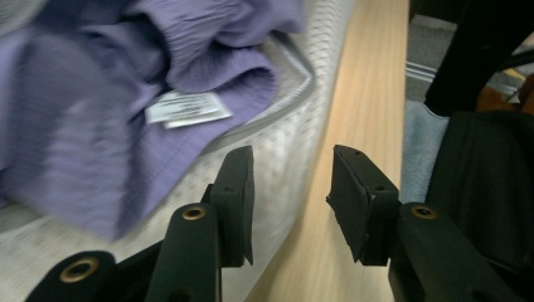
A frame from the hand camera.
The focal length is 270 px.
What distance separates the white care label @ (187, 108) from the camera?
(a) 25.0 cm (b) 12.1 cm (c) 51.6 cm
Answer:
(b)
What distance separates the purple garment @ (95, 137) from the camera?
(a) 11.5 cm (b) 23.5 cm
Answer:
(a)
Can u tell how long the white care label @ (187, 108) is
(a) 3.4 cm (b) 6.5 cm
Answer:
(a)
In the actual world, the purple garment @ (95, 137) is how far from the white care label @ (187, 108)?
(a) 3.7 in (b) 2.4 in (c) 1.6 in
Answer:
(c)
